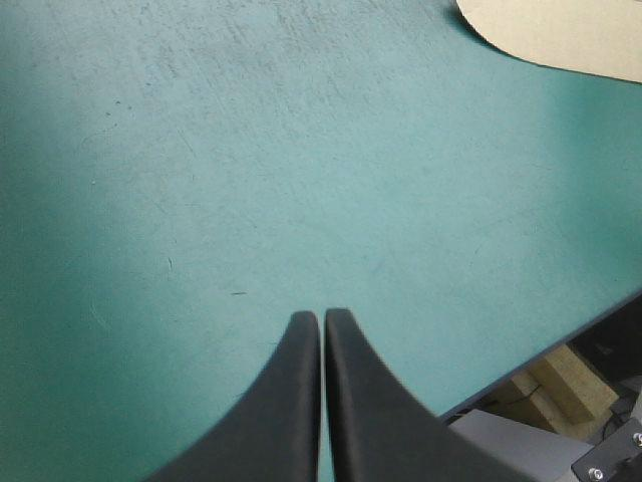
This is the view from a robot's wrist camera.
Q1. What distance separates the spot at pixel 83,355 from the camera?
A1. approx. 11.8 in

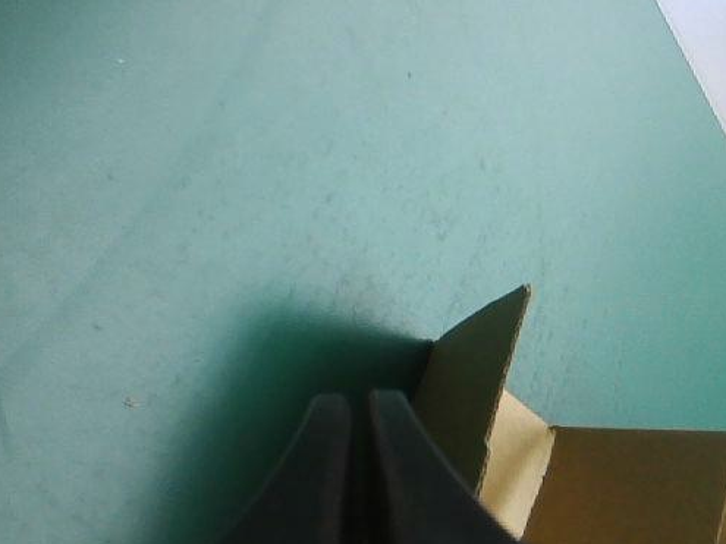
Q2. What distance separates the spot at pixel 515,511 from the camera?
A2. approx. 14.4 in

